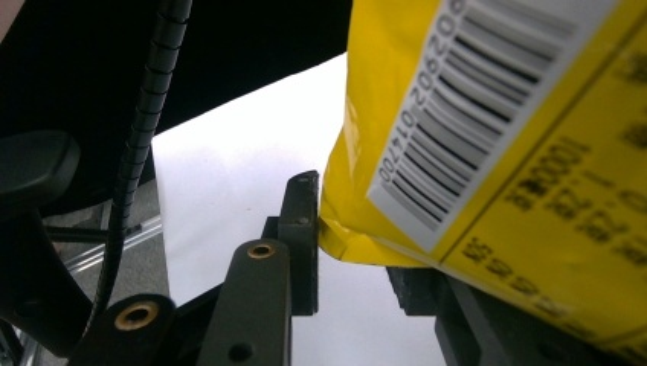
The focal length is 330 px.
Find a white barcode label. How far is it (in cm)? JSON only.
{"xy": [504, 44], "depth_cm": 4.0}
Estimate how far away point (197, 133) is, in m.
0.367
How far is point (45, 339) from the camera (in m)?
0.266
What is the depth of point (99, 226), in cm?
126.6
